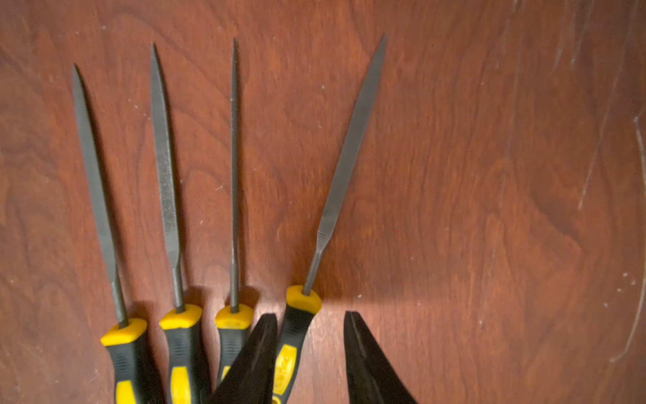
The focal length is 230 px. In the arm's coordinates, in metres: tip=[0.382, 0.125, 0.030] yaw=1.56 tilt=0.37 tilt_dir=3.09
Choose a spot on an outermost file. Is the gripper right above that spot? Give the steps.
Outermost file: pixel (350, 157)
Spot straight below the gripper: (316, 313)
Error right in the image ≈ 0.014 m
Error up in the image ≈ 0.068 m
Image right, in the arm's axes = (cos(yaw), sin(yaw)) = (cos(1.56), sin(1.56)) = (0.011, 1.000)
Image up, in the arm's axes = (-sin(yaw), cos(yaw)) = (-1.000, 0.011)
Move = error right * image right + error up * image up = 0.014 * (0.011, 1.000) + 0.068 * (-1.000, 0.011) = (-0.068, 0.015) m
New position = tip + move = (0.382, 0.125) + (-0.068, 0.015) = (0.314, 0.140) m
Length of the move = sqrt((-0.068)^2 + 0.015^2) = 0.070 m
Lined up (within 0.02 m)? 0.070 >= 0.02, so no
